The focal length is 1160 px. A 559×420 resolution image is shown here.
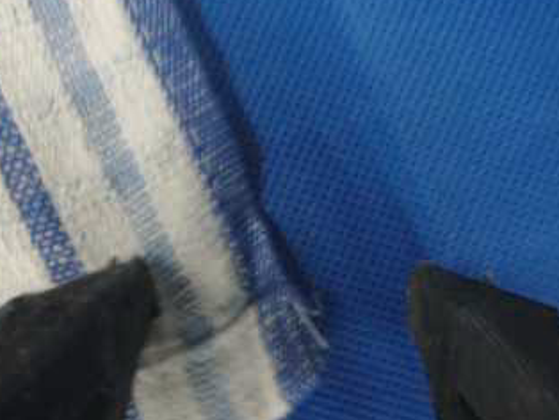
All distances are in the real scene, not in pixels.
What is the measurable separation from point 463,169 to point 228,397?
4.8cm

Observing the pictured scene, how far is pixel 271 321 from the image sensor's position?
6.42 inches

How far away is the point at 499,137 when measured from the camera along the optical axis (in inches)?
6.66

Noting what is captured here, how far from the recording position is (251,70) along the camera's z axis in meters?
0.167

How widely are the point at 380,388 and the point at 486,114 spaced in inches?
1.69

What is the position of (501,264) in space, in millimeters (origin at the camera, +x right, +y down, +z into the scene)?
(33, 8, 170)

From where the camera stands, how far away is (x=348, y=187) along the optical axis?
0.168 metres

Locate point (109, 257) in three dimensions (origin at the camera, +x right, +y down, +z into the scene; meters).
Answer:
(-0.024, 0.007, 0.162)

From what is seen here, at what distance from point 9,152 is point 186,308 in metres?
0.033

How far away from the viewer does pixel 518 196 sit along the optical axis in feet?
0.555

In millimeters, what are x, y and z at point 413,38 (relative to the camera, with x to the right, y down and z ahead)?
(20, -25, 169)

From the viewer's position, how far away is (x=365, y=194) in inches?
6.63

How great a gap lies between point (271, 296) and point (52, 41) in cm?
4.7

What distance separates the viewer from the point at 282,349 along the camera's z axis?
0.537 feet

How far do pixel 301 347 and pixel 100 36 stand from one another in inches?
2.05

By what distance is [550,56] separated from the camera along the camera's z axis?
0.169 meters

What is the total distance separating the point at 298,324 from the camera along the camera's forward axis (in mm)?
164

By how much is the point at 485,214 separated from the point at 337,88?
0.093ft
